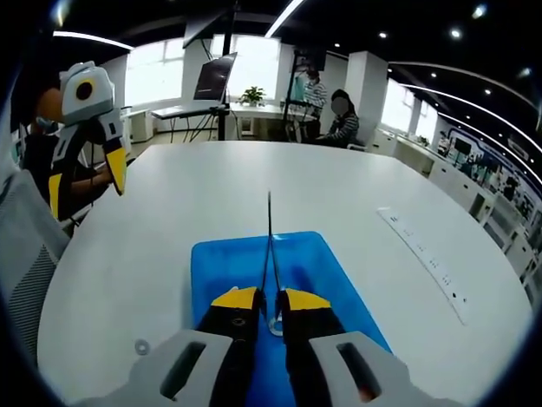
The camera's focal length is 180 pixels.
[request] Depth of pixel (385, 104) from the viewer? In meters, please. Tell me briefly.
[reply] In this image, the depth of pixel (385, 104) is roughly 3.59 meters.
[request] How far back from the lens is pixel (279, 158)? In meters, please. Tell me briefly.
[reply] Relative to the camera, pixel (279, 158) sits at a depth of 0.51 meters.
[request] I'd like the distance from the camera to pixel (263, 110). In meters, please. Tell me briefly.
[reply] Looking through the camera, pixel (263, 110) is about 2.02 meters away.
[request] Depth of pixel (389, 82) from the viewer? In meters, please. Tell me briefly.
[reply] In this image, the depth of pixel (389, 82) is roughly 3.30 meters.
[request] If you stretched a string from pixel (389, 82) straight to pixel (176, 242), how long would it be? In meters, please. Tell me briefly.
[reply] The estimated distance from pixel (176, 242) to pixel (389, 82) is 5.59 meters.
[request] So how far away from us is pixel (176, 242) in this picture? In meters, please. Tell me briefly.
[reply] In camera coordinates, pixel (176, 242) has a depth of 0.21 meters.
